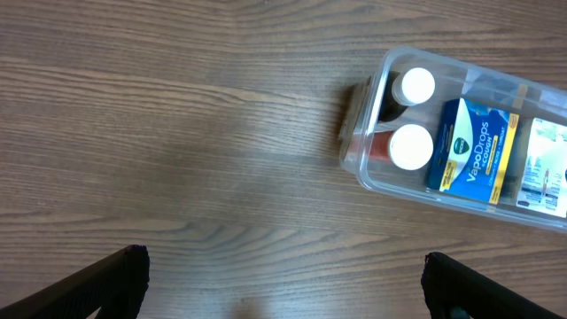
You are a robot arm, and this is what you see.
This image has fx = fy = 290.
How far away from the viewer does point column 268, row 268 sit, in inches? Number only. 13.9
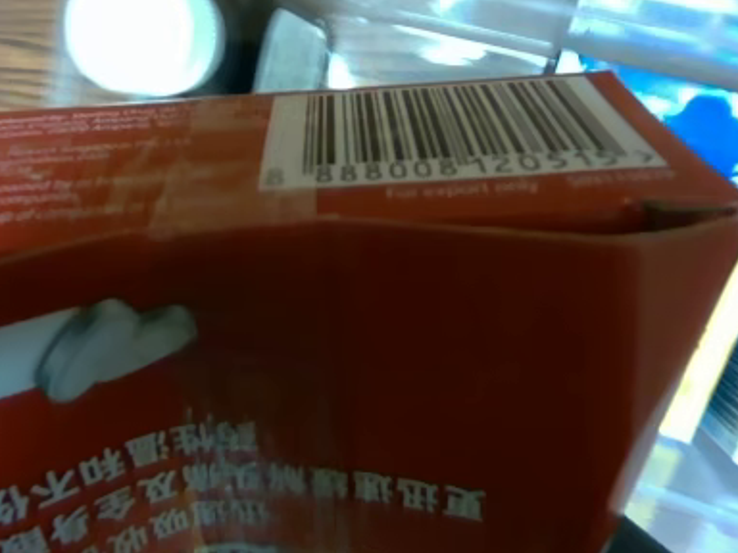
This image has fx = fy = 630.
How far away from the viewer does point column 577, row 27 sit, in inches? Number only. 9.0
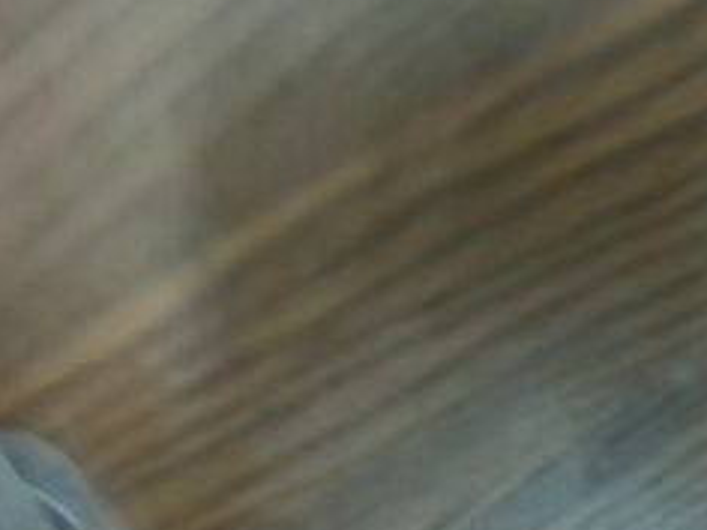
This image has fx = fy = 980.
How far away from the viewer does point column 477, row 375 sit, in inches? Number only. 7.5
